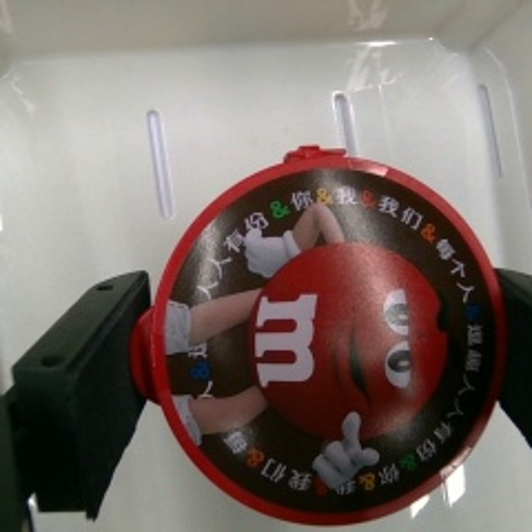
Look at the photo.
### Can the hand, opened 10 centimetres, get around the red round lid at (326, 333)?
yep

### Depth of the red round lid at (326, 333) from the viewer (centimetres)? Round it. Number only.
7

